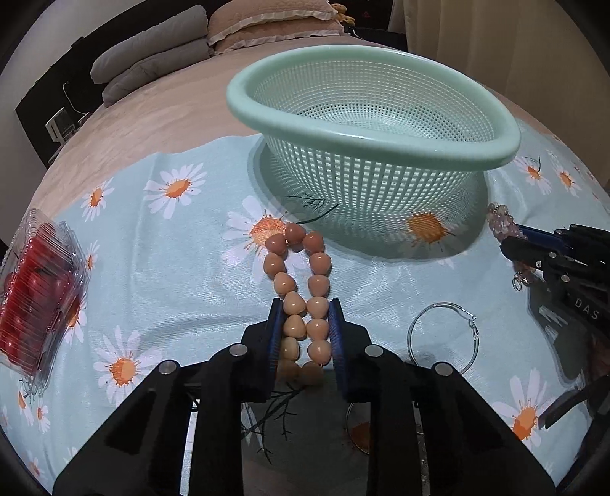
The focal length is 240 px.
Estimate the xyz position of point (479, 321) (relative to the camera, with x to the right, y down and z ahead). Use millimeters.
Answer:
(103, 43, 105)

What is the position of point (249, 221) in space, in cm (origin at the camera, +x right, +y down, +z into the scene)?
(-3.6, -1.8, 15.0)

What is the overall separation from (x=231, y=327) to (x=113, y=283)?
0.337 feet

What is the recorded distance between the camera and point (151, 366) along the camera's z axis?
0.318 ft

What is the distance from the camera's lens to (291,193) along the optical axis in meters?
0.161

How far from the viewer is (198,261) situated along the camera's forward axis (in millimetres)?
134

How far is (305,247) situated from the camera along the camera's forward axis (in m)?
0.134

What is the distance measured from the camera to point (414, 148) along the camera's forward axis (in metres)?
0.075

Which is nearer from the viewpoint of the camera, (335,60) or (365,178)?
(365,178)

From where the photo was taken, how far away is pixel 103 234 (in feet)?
0.507

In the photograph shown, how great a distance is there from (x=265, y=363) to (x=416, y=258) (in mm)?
104

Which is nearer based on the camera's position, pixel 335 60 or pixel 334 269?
pixel 334 269

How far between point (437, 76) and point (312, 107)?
136 millimetres

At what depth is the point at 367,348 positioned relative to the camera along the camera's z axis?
0.258 ft

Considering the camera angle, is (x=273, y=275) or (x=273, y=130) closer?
(x=273, y=130)

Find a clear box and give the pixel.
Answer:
(38, 293)

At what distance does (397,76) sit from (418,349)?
249mm

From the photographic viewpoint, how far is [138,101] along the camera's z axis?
0.464 m
